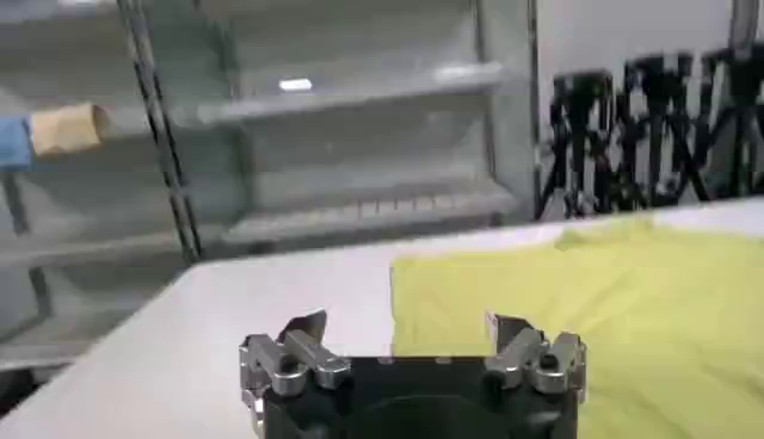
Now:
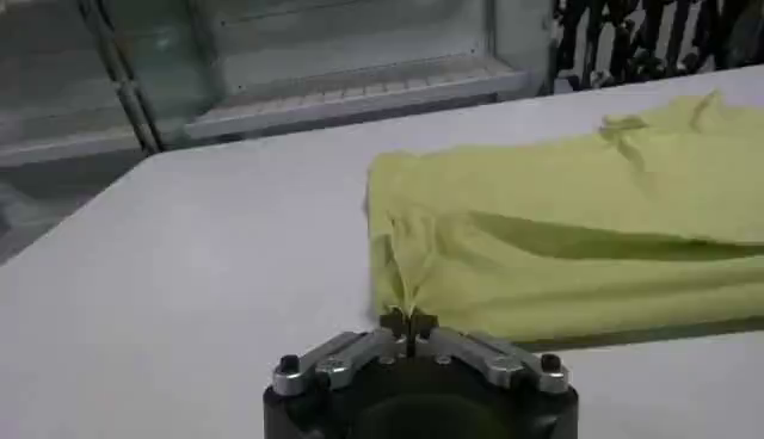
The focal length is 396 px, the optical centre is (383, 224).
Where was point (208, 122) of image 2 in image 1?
[243, 230]
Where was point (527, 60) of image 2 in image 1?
[521, 184]
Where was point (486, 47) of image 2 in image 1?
[487, 172]
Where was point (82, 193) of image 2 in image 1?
[121, 286]
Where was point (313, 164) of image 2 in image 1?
[325, 280]
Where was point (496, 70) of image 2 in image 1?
[495, 192]
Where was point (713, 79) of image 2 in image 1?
[661, 216]
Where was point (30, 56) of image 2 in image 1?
[104, 171]
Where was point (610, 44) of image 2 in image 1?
[592, 172]
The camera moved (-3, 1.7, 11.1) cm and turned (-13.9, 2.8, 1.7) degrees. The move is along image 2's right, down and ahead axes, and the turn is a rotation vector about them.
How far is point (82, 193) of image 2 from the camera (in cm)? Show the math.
In image 1: (121, 286)
Lens distortion: small
Without the rotation = (121, 286) rotated by (13.9, -2.8, -1.7) degrees = (96, 198)
Shift in x = 96 - 82 = 14 px
Pixels from centre = 96 - 383 = -287 px
Depth = (focal length * move right - pixels from centre * move ahead) / shift = (396 * (-3) - (-287) * 11.1) / 14 = (-1188 - (-3185.7)) / 14 = 1997.7 / 14 = 142.7 cm
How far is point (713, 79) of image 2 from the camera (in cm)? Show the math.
In image 1: (661, 216)
Lens distortion: small
Without the rotation = (661, 216) rotated by (13.9, -2.8, -1.7) degrees = (641, 111)
Shift in x = 641 - 713 = -72 px
Pixels from centre = 641 - 383 = 258 px
Depth = (focal length * move right - pixels from centre * move ahead) / shift = (396 * (-3) - 258 * 11.1) / (-72) = (-1188 - 2863.8) / (-72) = -4051.8 / (-72) = 56.3 cm
